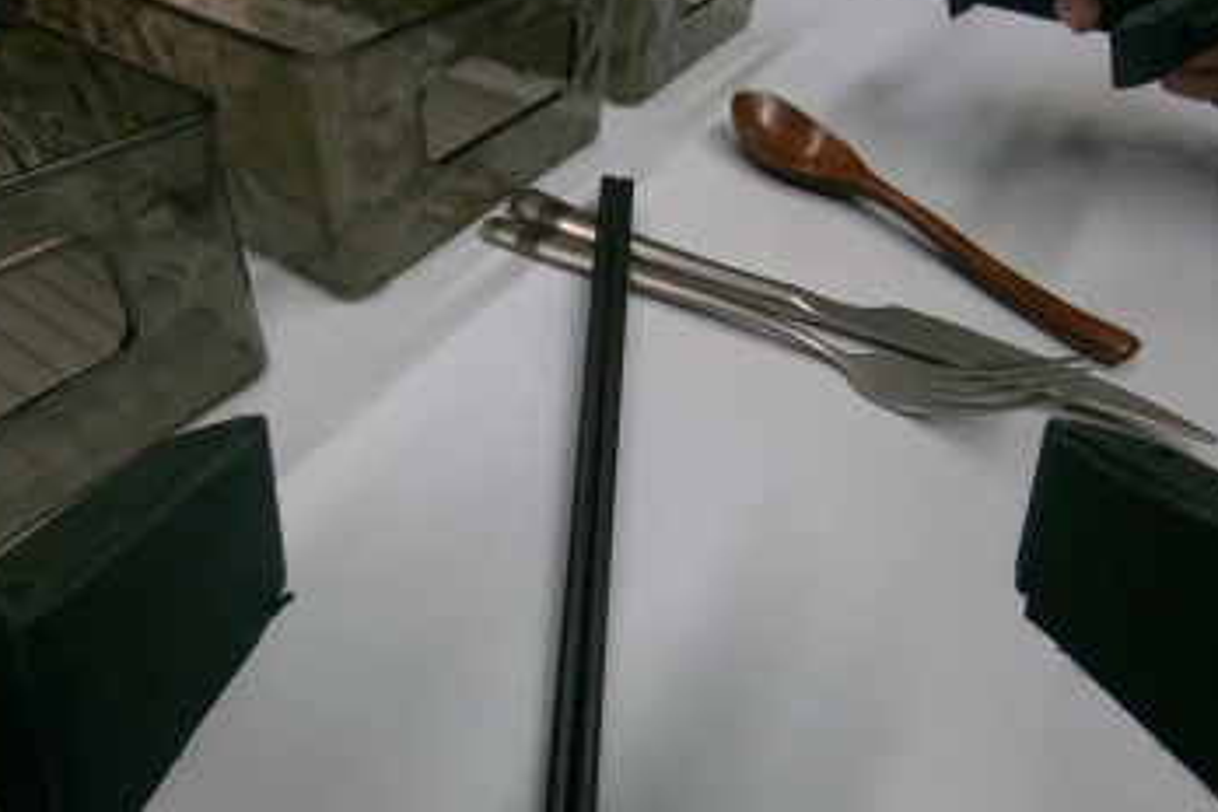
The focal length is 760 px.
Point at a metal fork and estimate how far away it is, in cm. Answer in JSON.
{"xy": [911, 386], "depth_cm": 22.9}
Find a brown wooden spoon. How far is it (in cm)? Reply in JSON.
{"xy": [796, 148], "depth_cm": 30.7}
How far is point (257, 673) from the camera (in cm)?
15.6
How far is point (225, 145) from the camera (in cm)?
22.4
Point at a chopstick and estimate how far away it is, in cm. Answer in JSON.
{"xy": [572, 778], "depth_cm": 14.4}
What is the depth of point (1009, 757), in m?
0.157
